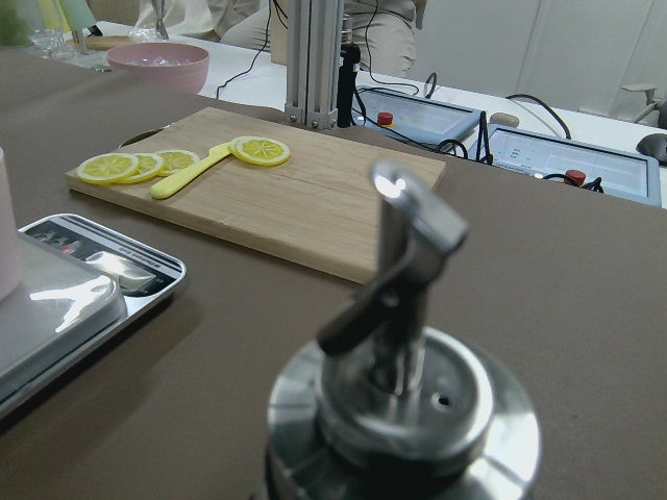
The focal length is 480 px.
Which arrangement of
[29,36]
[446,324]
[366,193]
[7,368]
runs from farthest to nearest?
[29,36], [366,193], [446,324], [7,368]

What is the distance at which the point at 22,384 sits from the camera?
0.26 meters

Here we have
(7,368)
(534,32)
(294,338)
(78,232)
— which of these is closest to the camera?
(7,368)

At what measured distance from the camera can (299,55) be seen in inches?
23.86

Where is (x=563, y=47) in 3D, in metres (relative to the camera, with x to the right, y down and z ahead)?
(1.018, -0.897, 2.143)

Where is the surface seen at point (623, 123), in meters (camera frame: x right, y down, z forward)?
(0.662, -0.287, 1.101)

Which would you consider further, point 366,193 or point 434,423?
point 366,193

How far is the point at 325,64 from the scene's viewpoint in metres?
0.60

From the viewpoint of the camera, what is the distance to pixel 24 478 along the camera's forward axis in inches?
9.46

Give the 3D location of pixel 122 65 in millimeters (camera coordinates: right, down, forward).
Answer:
(-387, -335, 878)

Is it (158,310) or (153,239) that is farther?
(153,239)

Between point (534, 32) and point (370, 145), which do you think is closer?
point (370, 145)

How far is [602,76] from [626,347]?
2.20 metres

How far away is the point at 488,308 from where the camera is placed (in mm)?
374

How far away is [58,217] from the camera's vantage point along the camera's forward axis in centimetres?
39.9

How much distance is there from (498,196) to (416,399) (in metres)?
0.41

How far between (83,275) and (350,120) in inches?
21.52

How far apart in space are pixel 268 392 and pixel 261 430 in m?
0.03

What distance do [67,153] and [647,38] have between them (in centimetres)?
230.1

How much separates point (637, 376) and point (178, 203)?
38.7cm

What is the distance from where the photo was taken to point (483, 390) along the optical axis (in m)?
0.17

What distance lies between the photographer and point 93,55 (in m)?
1.24

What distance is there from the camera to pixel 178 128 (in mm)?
584
